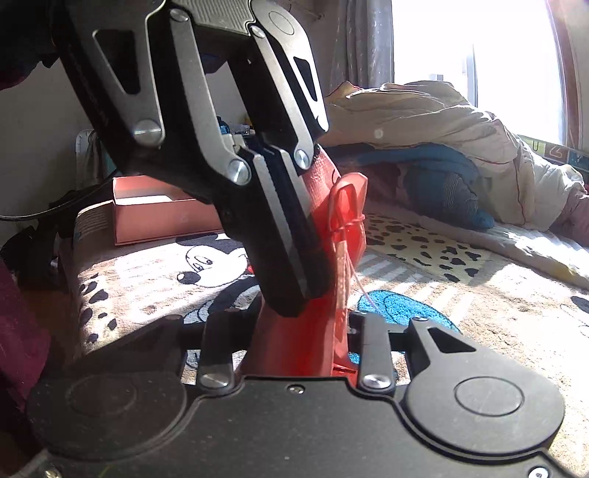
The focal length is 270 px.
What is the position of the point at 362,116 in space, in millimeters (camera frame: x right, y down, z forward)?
(168, -307, 634)

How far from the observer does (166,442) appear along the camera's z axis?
34 millimetres

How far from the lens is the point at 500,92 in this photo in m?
1.235

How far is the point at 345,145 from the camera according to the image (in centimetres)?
67.3

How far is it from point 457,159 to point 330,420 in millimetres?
680

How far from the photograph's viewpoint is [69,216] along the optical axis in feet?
1.952

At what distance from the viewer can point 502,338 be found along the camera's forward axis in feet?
0.602

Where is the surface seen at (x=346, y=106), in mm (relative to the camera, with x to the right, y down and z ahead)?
(138, -361, 688)

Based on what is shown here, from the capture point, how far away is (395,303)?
0.250 metres

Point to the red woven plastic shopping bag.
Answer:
(313,342)

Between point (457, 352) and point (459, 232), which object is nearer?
point (457, 352)

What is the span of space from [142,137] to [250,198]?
0.035m

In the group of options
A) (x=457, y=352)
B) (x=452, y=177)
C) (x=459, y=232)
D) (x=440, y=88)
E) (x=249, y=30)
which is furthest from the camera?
(x=440, y=88)

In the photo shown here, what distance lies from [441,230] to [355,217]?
47.2cm

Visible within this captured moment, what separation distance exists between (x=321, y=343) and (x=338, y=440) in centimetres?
5.1

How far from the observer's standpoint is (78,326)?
7.68 inches

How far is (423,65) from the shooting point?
158.1 centimetres

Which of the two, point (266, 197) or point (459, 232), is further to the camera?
point (459, 232)
